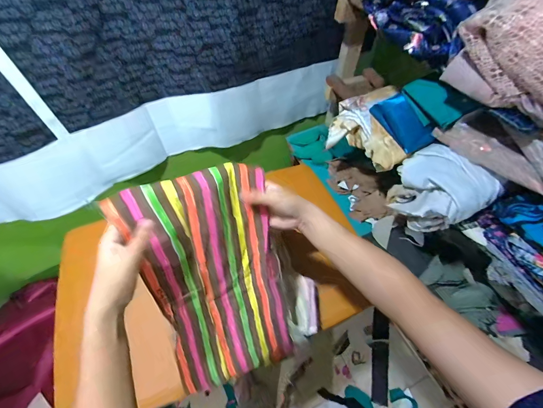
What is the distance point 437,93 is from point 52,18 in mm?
825

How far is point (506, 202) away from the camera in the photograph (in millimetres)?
542

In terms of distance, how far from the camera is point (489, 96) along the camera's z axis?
1.518 feet

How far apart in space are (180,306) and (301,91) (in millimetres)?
905

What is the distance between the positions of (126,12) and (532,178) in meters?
0.915

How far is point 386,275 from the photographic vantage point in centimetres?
36.5

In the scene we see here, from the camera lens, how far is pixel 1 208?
0.823 metres

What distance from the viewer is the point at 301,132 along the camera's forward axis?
1132 millimetres

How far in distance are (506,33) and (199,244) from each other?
0.542 m

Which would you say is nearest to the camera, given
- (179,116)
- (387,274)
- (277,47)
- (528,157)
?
(387,274)

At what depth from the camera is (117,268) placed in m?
0.298

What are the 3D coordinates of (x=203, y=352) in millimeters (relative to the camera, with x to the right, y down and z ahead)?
(-131, 285, 511)

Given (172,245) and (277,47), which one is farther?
(277,47)

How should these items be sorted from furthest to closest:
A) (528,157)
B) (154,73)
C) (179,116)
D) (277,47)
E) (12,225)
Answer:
(12,225), (179,116), (277,47), (154,73), (528,157)

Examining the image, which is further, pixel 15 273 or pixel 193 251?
pixel 15 273

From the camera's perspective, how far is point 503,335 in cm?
69.3

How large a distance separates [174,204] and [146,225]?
0.172 feet

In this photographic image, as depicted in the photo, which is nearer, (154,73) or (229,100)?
(154,73)

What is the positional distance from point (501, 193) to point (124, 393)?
0.714 meters

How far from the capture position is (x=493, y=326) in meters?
0.701

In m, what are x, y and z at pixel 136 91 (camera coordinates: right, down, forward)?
(-0.390, -0.324, 0.766)

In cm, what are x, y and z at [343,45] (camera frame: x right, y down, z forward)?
(23.8, -52.2, 87.6)

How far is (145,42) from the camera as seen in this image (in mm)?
689
